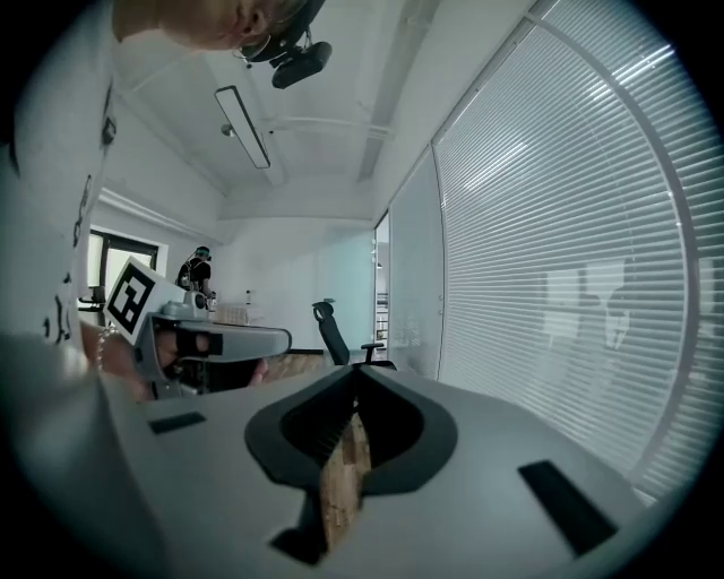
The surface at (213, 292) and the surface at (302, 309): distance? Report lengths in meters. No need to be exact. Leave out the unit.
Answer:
1.9
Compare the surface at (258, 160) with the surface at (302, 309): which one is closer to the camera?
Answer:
surface at (258, 160)
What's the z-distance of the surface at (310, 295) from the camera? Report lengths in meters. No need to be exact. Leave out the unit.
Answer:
3.0
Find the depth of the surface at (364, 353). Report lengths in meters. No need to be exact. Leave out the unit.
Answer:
3.0
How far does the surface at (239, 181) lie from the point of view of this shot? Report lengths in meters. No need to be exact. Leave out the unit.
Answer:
2.8
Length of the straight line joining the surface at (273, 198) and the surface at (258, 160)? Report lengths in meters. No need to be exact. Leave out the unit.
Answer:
1.3
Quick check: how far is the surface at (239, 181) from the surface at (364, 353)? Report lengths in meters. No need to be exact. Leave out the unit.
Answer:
4.3
